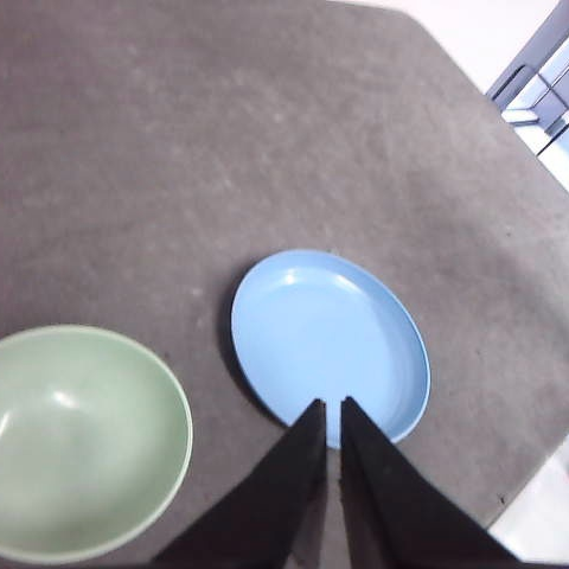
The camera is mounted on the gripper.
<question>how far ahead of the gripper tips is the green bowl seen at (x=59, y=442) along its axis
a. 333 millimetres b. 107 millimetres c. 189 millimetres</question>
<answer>c.</answer>
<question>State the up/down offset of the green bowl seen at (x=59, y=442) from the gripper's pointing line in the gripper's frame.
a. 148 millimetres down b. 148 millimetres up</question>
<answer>a.</answer>
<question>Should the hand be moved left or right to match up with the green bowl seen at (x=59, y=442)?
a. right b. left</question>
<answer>b.</answer>
